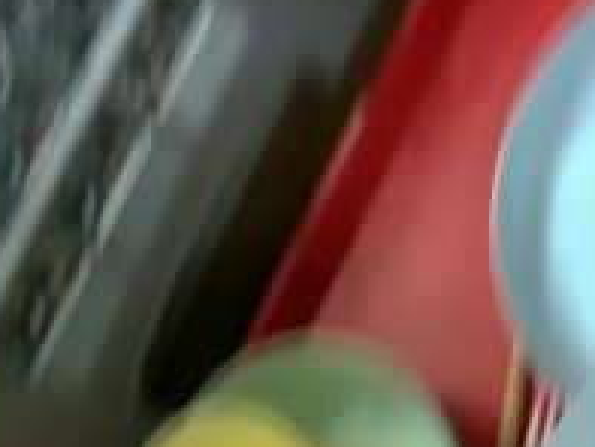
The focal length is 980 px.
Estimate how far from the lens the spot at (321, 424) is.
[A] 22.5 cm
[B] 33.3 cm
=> [B] 33.3 cm
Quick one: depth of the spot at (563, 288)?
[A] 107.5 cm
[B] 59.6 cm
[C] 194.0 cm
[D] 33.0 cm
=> [D] 33.0 cm
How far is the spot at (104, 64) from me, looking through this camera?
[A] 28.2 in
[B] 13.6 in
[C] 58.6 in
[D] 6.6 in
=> [B] 13.6 in
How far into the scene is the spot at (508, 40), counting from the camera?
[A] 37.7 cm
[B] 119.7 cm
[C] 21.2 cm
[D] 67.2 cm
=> [A] 37.7 cm
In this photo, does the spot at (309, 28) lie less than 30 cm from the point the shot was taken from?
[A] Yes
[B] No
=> [B] No
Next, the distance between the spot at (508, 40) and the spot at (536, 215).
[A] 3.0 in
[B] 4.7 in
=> [A] 3.0 in
